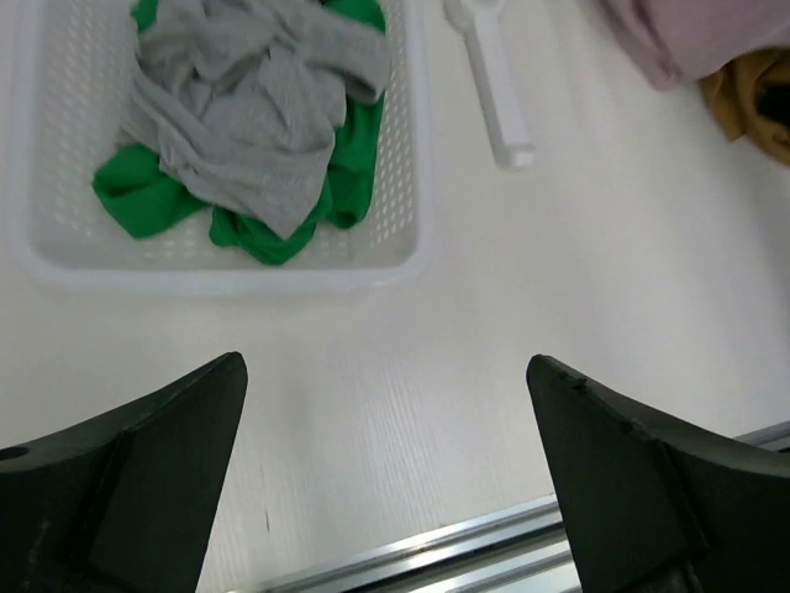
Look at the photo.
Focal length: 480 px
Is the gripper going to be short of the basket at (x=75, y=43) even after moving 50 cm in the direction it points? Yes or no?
No.

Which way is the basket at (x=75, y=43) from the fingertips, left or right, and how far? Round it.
From here, 23 cm left.

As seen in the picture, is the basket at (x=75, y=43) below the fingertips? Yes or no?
No.

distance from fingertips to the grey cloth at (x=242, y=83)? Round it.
Close to 23 cm.

